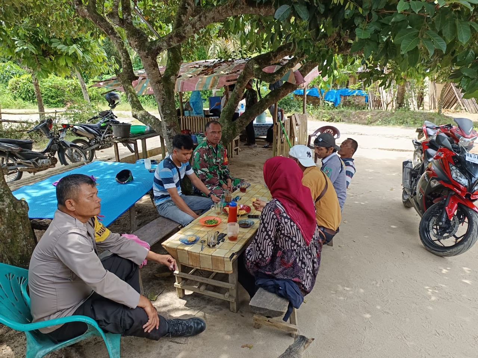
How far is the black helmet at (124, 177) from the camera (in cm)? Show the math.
Edge pixels: (115, 177), (133, 177)
Actual span ≈ 25.6 cm
Apparent span = 133 − 115 = 18 px
Focal length ≈ 310 px
Depth = focal length × actual span / apparent span = 310 × 25.6 / 18 = 440.9 cm
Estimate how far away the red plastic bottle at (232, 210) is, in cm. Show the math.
Edge pixels: (233, 201), (232, 222)
Actual span ≈ 20.7 cm
Apparent span = √((233 − 232)² + (222 − 201)²) = 21 px
Depth = focal length × actual span / apparent span = 310 × 20.7 / 21 = 305.6 cm
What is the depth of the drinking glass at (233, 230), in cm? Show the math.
Edge pixels: (233, 222), (233, 241)
Actual span ≈ 17.0 cm
Apparent span = 241 − 222 = 19 px
Depth = focal length × actual span / apparent span = 310 × 17.0 / 19 = 277.4 cm
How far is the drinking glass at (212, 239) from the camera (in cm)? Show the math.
Edge pixels: (212, 230), (211, 247)
Actual span ≈ 14.9 cm
Apparent span = √((212 − 211)² + (247 − 230)²) = 17 px
Depth = focal length × actual span / apparent span = 310 × 14.9 / 17 = 271.7 cm
